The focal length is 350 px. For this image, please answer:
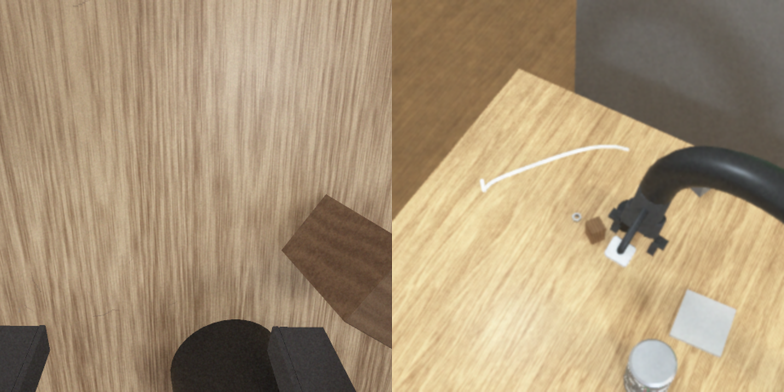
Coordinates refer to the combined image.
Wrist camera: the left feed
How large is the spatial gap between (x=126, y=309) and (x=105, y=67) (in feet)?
0.296

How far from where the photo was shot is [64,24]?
3.98 inches

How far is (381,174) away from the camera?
0.138 metres

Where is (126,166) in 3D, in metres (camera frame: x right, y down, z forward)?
(-0.024, -0.010, 0.118)

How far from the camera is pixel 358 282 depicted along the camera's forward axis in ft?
0.342

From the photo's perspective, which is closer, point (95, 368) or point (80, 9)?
point (80, 9)

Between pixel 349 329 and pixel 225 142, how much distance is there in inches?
4.19

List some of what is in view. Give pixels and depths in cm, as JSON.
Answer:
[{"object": "block", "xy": [367, 275], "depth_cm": 10.3}]

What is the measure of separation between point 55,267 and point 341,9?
0.132 metres

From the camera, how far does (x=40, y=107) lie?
4.22 inches

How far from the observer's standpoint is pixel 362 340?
166mm

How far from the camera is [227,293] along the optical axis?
5.65 inches

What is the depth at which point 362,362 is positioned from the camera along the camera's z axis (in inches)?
6.72

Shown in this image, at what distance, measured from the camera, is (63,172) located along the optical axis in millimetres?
115

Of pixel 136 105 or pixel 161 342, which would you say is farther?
pixel 161 342

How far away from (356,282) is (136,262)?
0.074 meters

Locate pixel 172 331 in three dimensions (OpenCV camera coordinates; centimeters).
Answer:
(-1.0, 5.6, 14.5)

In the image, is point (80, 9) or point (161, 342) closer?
point (80, 9)
